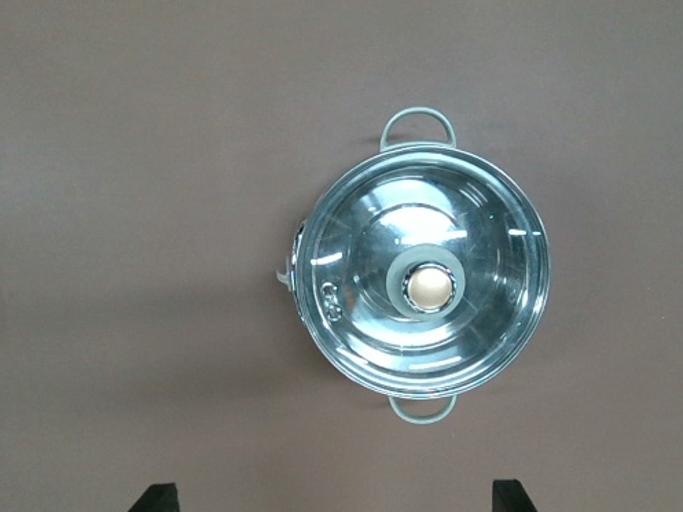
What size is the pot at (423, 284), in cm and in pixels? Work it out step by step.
Real size ≈ 24.4 cm
Edges: (334, 366), (509, 176)
Size in pixels = √((509 − 334)² + (366 − 176)²) = 258 px
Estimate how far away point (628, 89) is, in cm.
59.8
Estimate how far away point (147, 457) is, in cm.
66.6
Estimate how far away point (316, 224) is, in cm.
50.2
